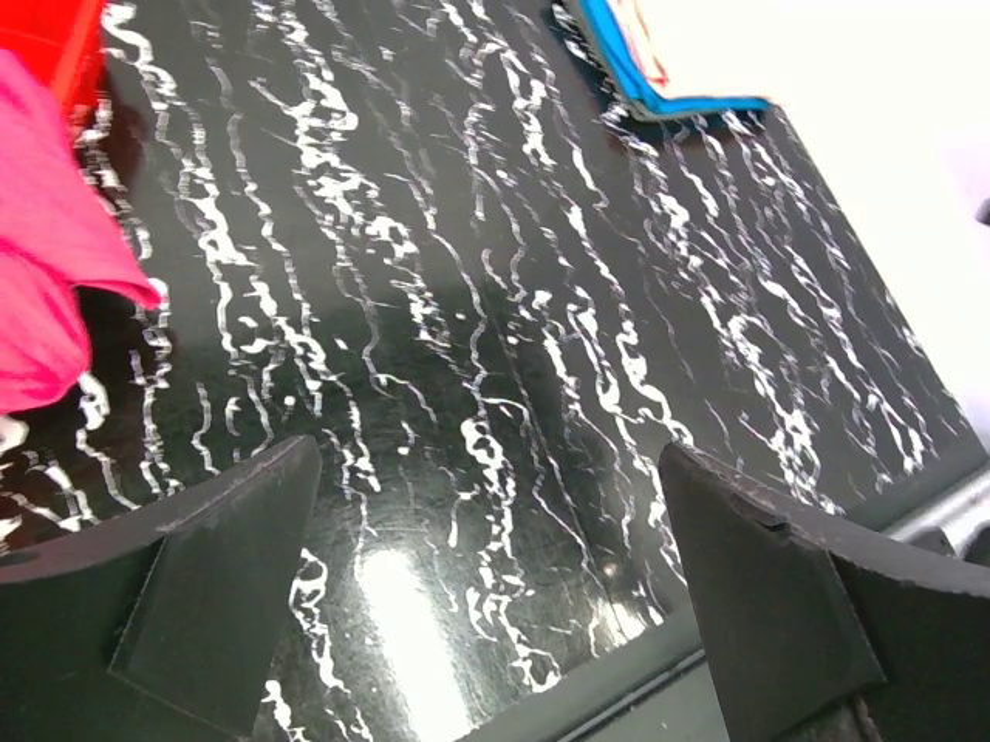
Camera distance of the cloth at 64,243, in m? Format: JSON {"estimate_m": 0.314}
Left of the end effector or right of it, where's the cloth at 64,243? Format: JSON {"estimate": "left"}
